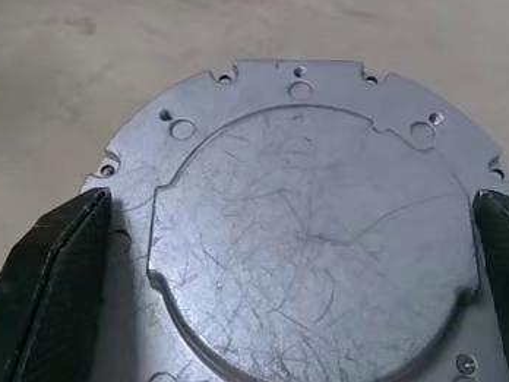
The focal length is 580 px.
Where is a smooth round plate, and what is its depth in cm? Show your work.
Location: (300, 322)
Endpoints: (108, 269), (481, 269)
Size in the image = 481 - 108 = 373 px
Real size ≈ 6.1 cm
Depth = focal length · real size / size in the image = 580 · 6.1 / 373 = 9.5 cm
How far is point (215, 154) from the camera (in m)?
0.11
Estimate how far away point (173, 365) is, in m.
0.09
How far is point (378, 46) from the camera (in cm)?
18.9
